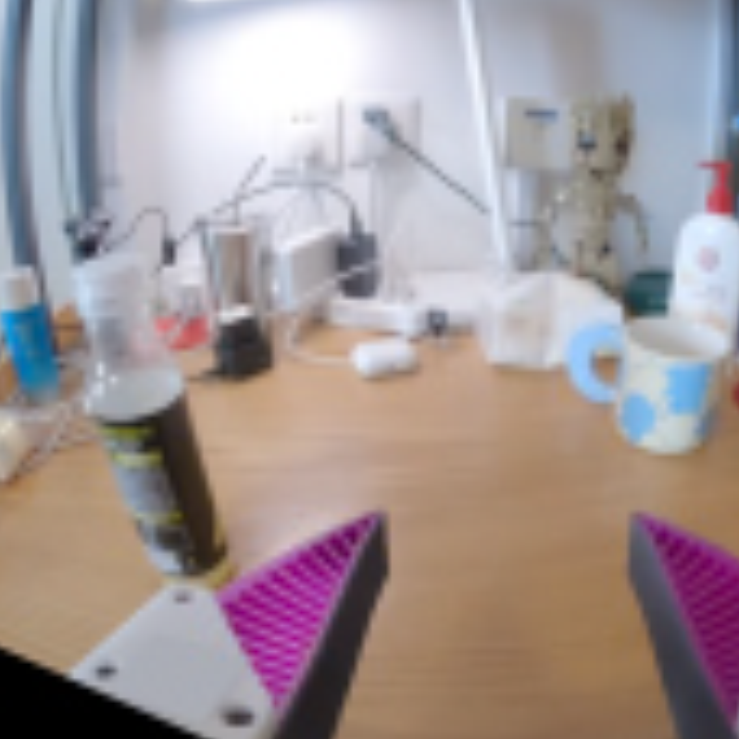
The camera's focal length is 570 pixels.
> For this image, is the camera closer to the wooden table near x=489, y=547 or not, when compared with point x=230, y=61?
yes
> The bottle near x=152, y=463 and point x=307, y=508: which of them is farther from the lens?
point x=307, y=508
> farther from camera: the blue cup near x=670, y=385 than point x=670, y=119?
no
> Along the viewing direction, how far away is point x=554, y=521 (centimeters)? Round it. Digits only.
34
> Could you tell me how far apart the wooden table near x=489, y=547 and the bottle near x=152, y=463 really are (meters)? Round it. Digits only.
0.20
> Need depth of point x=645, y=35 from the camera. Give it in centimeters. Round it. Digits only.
57
